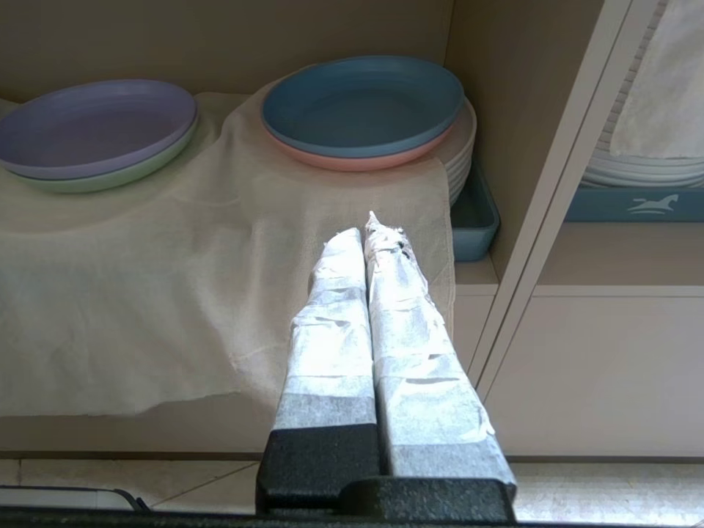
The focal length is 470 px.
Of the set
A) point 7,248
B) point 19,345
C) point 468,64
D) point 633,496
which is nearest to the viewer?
point 7,248

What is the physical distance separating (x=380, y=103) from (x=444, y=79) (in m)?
0.070

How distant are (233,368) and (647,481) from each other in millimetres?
644

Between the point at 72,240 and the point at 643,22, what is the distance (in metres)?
0.423

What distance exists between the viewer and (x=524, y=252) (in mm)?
412

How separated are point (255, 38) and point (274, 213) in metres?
0.321

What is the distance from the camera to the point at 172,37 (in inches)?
23.52

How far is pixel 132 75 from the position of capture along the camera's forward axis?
0.629m

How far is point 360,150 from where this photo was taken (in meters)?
0.392

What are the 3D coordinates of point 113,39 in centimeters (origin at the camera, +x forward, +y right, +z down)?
(59.4, -31.0, -29.2)

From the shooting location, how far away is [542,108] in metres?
0.350

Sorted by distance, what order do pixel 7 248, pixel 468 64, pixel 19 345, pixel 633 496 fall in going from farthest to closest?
pixel 633 496 > pixel 468 64 > pixel 19 345 > pixel 7 248

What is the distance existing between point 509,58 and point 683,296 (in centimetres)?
28.4

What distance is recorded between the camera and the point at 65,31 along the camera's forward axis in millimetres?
584

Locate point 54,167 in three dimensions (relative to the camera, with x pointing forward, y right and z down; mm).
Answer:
(416, -272, -88)

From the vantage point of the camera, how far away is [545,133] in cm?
34.6

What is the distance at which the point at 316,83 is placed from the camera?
0.518m

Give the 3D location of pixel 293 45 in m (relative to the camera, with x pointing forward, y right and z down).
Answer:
(0.612, -0.076, -0.285)

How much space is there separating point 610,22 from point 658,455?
67.1cm

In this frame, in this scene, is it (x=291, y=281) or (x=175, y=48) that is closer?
(x=291, y=281)

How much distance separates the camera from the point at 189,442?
652 millimetres

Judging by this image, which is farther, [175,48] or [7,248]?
[175,48]
